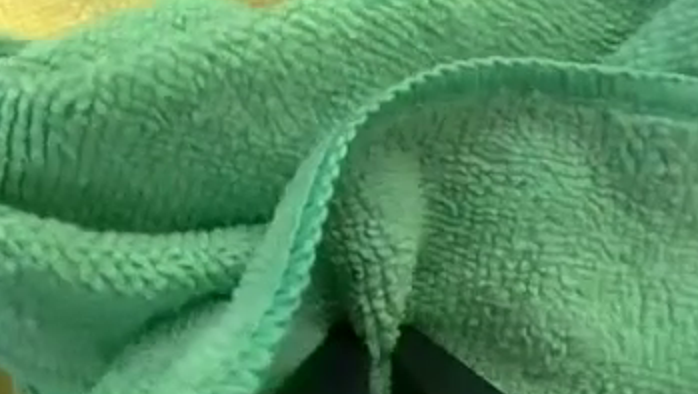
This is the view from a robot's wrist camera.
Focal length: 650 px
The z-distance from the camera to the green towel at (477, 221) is 9.8 centimetres.
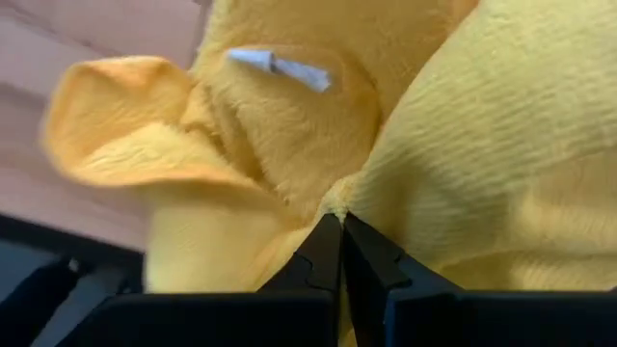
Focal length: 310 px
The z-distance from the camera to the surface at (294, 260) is 7.1 centimetres.
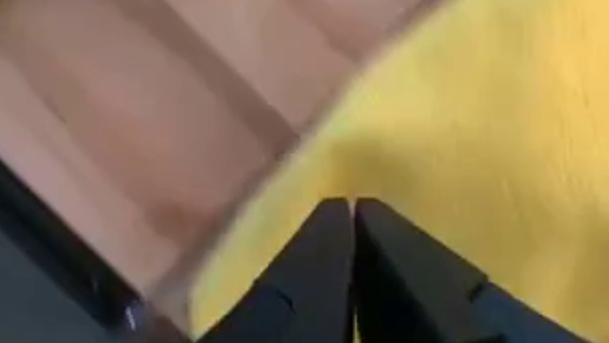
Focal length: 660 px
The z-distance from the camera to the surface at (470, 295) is 7.3 centimetres.
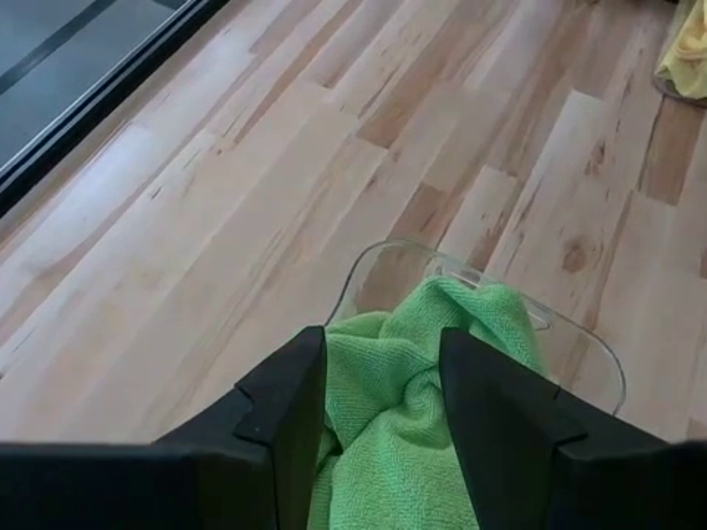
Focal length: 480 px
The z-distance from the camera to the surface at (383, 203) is 44.5 centimetres.
